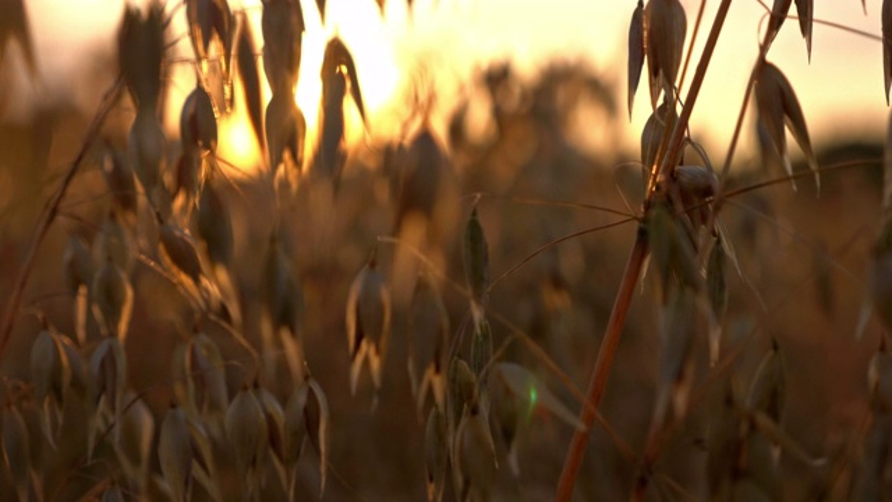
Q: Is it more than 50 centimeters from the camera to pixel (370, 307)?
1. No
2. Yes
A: 1. No
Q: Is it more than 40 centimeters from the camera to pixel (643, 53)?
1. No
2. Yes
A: 1. No
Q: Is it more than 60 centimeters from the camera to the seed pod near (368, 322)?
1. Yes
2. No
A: 2. No
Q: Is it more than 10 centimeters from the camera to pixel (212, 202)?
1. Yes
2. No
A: 1. Yes
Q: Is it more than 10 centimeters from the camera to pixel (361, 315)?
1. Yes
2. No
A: 1. Yes
